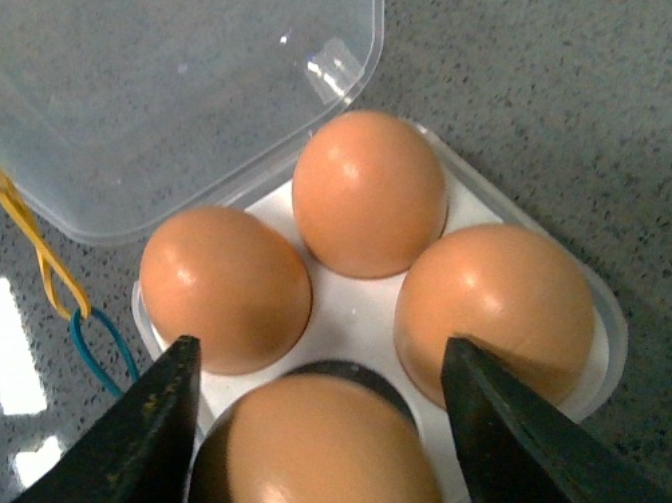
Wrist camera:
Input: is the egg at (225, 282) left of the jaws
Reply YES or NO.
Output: YES
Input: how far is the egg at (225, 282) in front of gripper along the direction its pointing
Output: 1.0 inches
